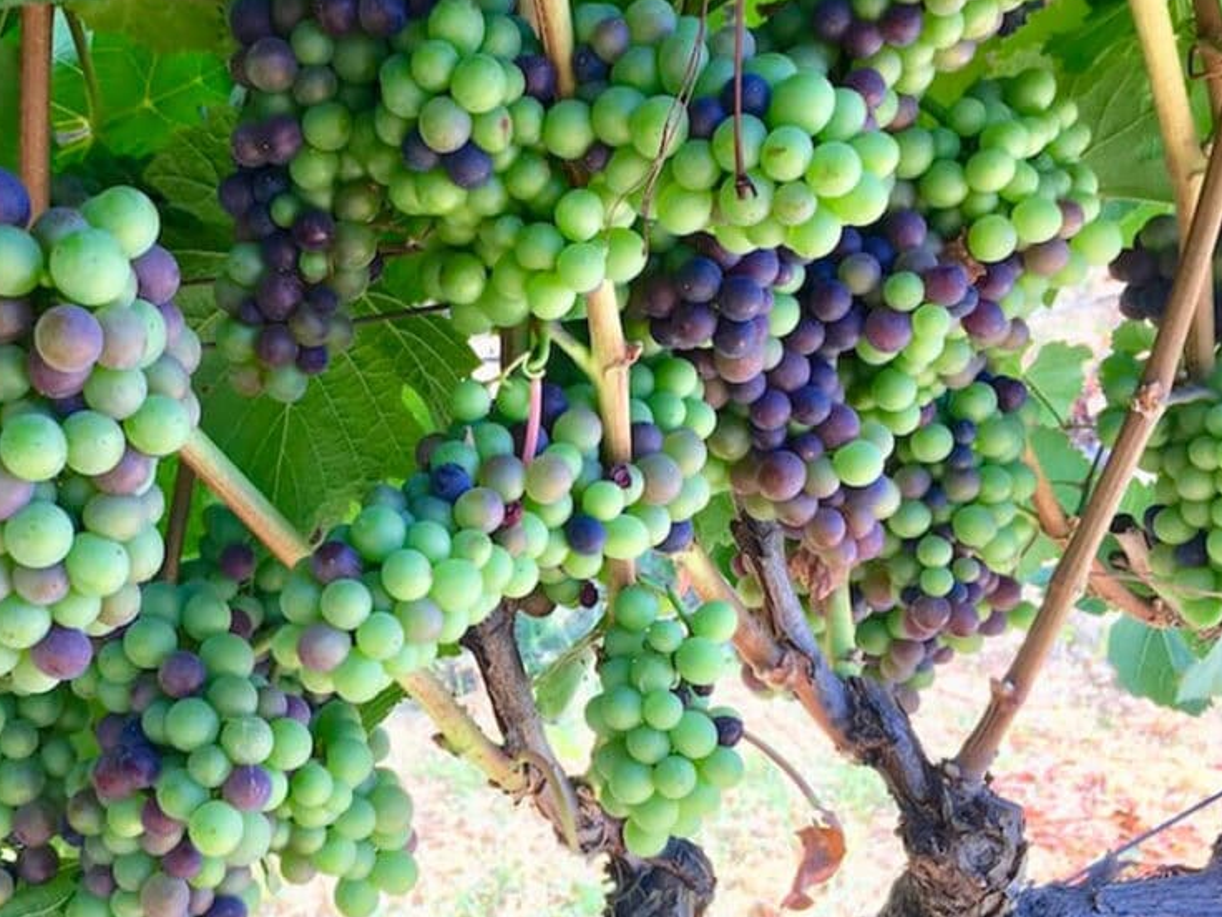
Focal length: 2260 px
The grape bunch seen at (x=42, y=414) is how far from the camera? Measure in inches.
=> 21.9 inches
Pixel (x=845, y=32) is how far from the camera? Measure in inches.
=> 25.8 inches
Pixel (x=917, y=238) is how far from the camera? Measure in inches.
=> 27.8 inches
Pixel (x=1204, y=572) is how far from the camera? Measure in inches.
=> 33.1 inches
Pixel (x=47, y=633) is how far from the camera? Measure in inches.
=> 23.1 inches
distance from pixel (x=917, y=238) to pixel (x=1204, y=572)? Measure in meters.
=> 0.220 meters
